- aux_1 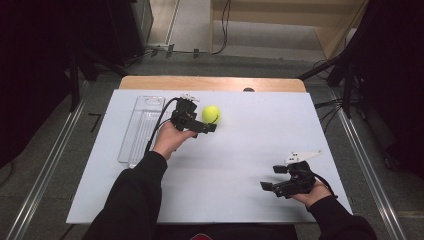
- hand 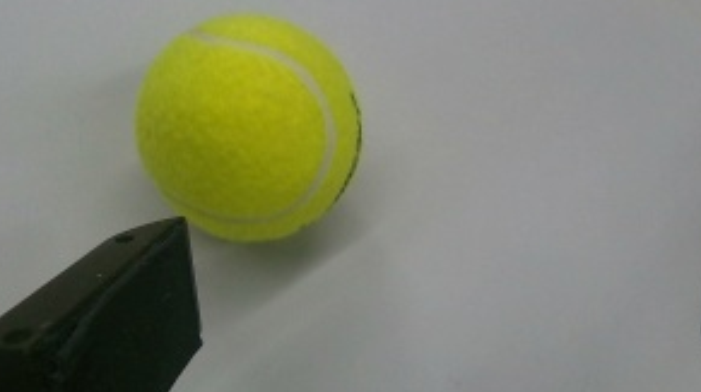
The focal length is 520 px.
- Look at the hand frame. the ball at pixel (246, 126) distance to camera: 13.0 centimetres.
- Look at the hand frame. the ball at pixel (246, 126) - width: 6.0 centimetres.
